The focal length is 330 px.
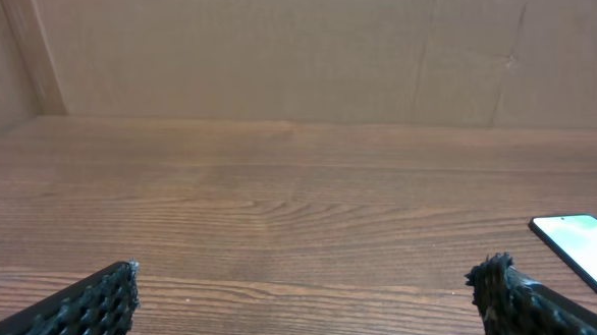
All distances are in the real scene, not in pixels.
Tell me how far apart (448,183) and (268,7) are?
388mm

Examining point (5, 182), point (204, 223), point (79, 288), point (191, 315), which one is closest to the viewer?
point (79, 288)

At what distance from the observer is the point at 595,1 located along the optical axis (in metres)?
0.506

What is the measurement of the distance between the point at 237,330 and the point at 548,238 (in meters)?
0.326

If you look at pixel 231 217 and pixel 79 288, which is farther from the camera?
pixel 231 217

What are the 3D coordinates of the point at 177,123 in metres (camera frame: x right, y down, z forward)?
(-0.225, -0.082, 0.614)

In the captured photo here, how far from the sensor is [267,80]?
0.591 metres

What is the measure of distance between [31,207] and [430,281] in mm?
462

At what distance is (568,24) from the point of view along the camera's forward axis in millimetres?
523

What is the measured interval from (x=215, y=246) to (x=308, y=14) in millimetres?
397

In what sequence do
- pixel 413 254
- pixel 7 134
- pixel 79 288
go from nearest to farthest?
pixel 79 288 < pixel 413 254 < pixel 7 134

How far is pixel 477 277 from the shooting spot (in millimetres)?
93

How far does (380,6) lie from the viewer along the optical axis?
52.4 cm

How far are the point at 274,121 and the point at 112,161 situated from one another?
0.277 metres

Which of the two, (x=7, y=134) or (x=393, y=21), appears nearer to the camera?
(x=393, y=21)

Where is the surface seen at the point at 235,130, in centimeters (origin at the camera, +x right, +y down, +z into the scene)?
(-11.1, -6.5, 58.8)

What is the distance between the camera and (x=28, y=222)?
37.6 centimetres

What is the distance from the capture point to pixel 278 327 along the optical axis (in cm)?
26.7

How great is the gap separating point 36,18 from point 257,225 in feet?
1.797

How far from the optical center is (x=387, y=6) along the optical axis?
52.4 centimetres

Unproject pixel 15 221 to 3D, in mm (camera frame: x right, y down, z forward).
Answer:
(-324, 62, 376)

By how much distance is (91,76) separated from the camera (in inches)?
23.77
